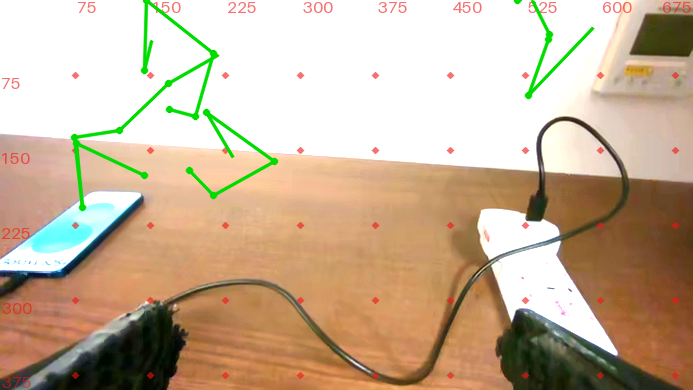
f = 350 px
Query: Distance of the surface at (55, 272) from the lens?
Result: 33.9 cm.
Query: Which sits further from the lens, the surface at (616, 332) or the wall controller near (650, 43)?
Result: The wall controller near (650, 43).
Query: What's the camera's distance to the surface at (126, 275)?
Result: 34.8 cm.
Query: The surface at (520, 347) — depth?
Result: 8.9 cm.
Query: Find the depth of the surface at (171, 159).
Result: 59.6 cm.
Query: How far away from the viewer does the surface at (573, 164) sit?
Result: 60.1 cm.
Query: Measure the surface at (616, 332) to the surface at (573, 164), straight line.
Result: 37.1 cm.
